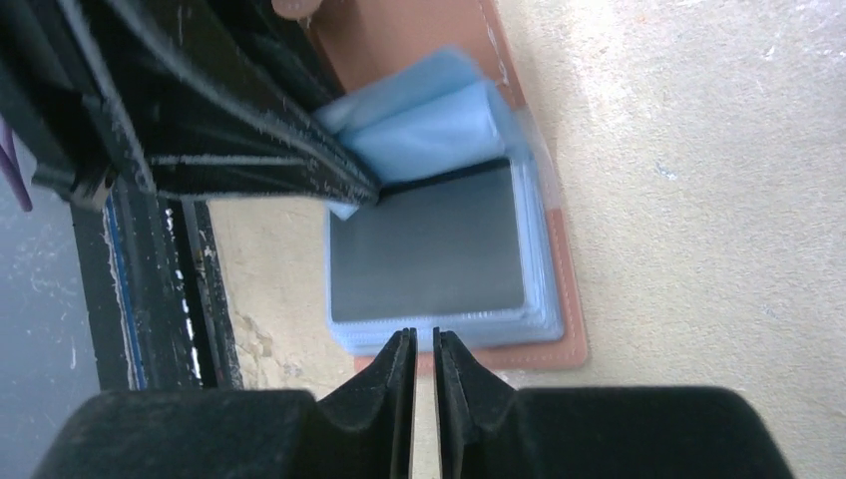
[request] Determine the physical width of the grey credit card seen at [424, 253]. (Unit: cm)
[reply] 5.0 centimetres
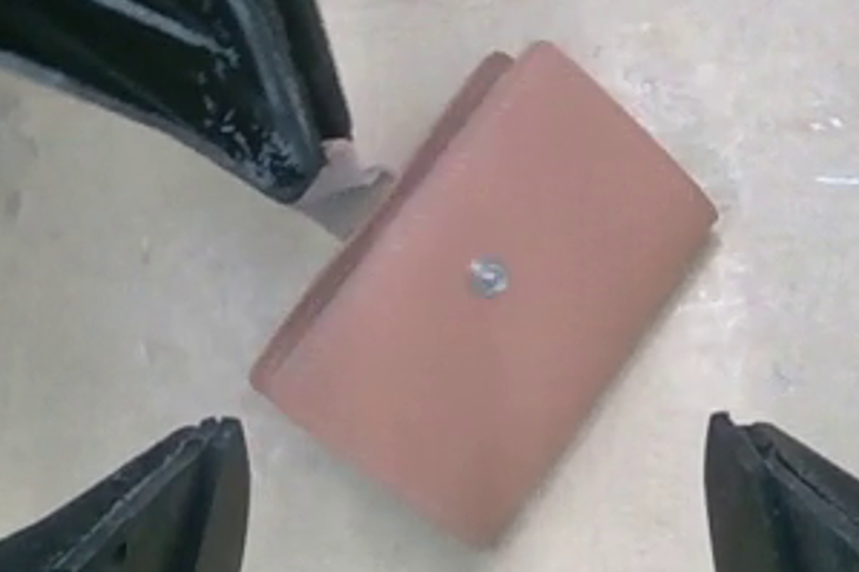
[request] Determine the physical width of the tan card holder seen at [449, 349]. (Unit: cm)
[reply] 7.1 centimetres
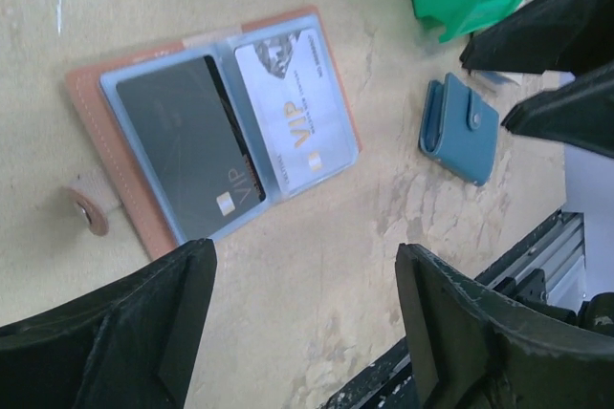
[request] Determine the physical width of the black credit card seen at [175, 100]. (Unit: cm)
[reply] 5.1 centimetres
